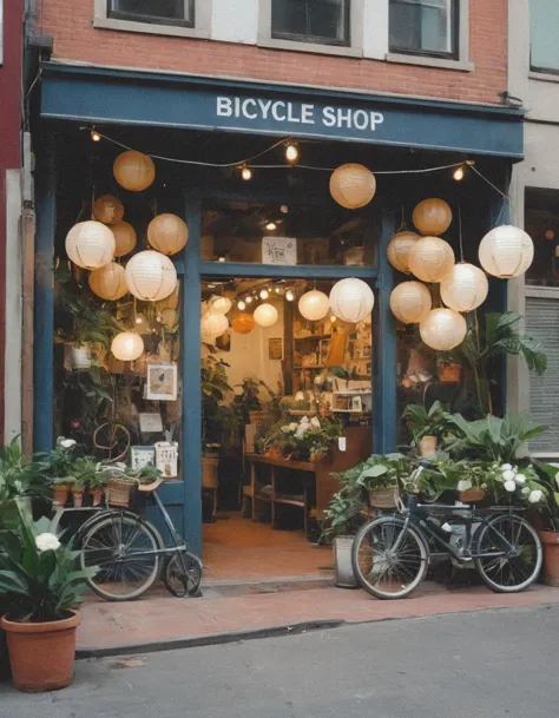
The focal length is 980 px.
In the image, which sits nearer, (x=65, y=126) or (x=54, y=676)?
(x=54, y=676)

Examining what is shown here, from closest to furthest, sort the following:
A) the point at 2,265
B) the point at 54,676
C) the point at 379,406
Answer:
the point at 54,676, the point at 2,265, the point at 379,406

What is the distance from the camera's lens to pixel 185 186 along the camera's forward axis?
411 inches

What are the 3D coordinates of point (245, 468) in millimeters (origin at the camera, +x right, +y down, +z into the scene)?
(-498, 1624, 14453)

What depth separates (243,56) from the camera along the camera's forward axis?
33.5 ft

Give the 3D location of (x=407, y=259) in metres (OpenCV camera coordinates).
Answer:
(1.43, -1.11, 10.90)

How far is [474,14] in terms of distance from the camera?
11.3 meters

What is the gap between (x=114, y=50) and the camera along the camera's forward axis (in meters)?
9.80

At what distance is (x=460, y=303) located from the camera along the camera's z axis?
10.6 m

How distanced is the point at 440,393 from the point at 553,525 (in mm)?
2078

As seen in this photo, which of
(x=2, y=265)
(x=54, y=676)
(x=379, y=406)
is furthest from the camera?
(x=379, y=406)

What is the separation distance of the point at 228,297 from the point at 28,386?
547 cm

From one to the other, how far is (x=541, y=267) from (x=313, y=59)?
3.74 metres

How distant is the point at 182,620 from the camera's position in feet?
27.3

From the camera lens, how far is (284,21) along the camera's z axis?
1058 cm

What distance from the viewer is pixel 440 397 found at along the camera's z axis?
37.5 feet

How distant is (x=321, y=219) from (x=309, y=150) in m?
0.84

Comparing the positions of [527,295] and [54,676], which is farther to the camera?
[527,295]

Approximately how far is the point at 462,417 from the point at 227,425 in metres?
4.82

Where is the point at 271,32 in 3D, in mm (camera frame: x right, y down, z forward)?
(-82, -3498, 10453)

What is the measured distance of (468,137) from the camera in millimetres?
10492

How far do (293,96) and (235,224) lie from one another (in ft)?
5.39
